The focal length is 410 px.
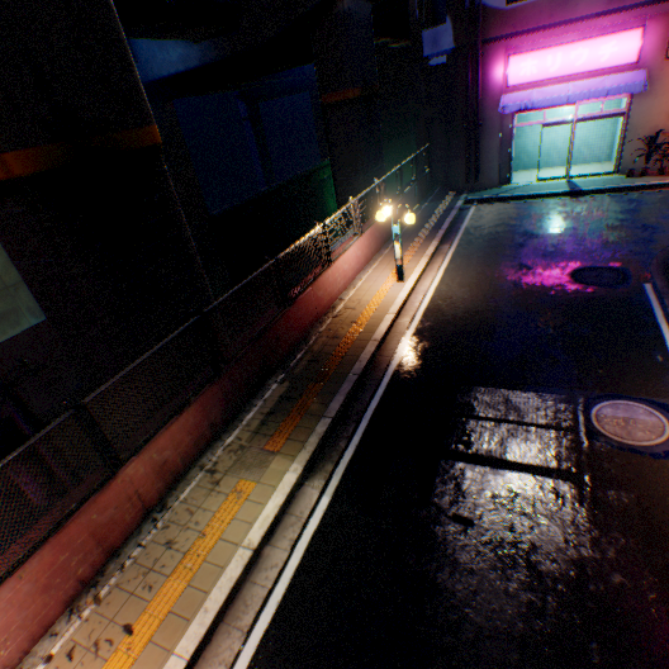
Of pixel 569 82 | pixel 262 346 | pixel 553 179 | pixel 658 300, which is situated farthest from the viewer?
pixel 553 179

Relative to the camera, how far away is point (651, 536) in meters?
4.86

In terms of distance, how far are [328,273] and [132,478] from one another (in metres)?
7.32

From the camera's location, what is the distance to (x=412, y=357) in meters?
9.13

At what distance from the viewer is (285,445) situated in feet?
23.1

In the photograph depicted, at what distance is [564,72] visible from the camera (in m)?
17.2

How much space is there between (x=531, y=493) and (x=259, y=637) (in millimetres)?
4075

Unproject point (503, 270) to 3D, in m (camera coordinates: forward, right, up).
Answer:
(12.33, 5.05, 1.87)

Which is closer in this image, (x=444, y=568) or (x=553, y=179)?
(x=444, y=568)

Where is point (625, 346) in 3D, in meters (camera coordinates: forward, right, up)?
(8.19, 5.83, -0.27)

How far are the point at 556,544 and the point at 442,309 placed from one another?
6.74 m

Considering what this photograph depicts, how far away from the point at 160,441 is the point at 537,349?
756 centimetres

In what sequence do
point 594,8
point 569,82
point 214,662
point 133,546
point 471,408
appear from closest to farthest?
point 214,662 → point 133,546 → point 471,408 → point 594,8 → point 569,82

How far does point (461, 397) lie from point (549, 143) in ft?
63.1

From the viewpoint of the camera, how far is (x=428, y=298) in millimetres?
11582

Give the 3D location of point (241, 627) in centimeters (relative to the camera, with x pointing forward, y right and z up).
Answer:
(468, -113, -357)

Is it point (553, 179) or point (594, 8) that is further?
point (553, 179)

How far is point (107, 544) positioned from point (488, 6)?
21732mm

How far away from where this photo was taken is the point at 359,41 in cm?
1633

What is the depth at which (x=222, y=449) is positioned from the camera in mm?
7243

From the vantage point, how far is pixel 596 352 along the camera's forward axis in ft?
26.8

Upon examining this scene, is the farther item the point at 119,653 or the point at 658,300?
the point at 658,300

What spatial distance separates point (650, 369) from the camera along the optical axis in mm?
7482
